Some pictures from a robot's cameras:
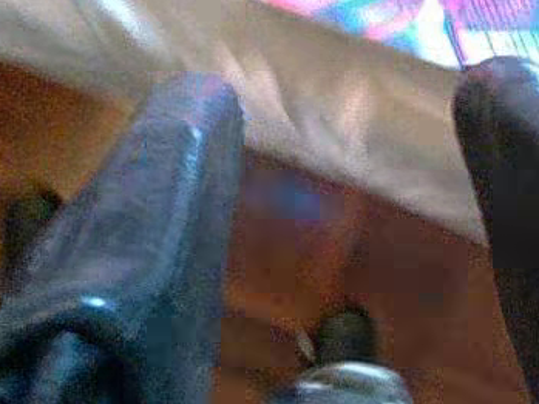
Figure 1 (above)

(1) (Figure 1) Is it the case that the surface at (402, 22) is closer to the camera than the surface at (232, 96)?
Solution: no
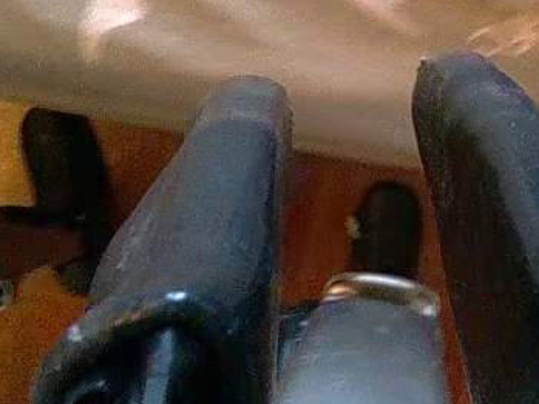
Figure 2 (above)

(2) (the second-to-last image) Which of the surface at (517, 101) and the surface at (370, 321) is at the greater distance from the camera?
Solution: the surface at (370, 321)
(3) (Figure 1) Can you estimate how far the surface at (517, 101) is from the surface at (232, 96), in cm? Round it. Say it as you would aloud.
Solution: four centimetres
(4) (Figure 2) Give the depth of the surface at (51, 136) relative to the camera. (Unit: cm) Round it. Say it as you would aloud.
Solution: sixty-nine centimetres
